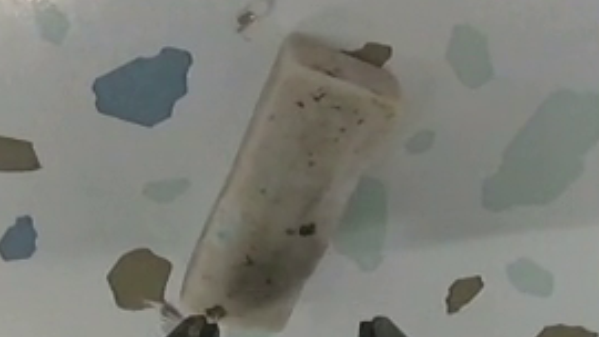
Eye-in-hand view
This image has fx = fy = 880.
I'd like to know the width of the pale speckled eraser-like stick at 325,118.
20 mm
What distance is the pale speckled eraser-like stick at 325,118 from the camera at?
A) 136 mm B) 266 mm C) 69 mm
A)
